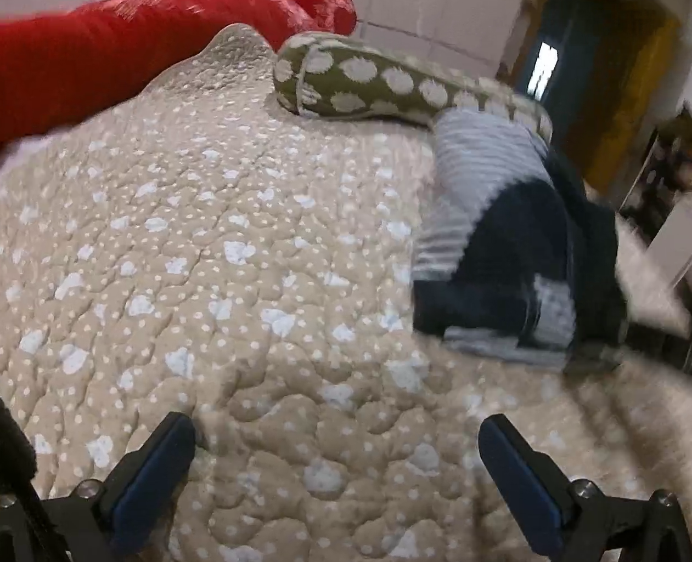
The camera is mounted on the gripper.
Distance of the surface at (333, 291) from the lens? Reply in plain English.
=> From where the picture was taken, the surface at (333, 291) is about 15.8 centimeters away.
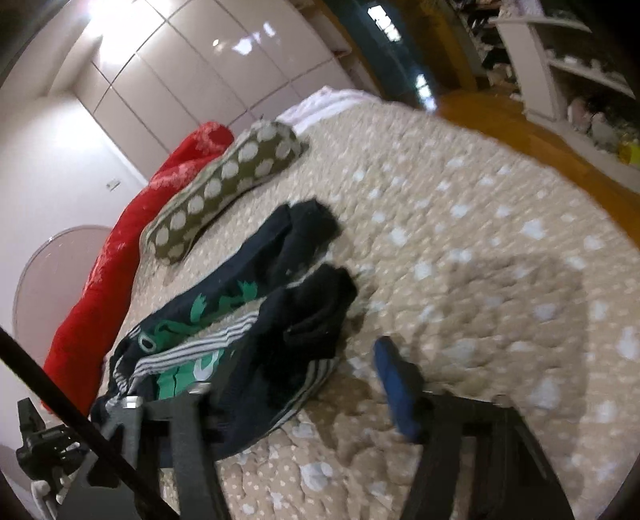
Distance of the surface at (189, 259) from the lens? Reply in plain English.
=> From where the picture was taken, the surface at (189, 259) is about 42.3 centimeters away.
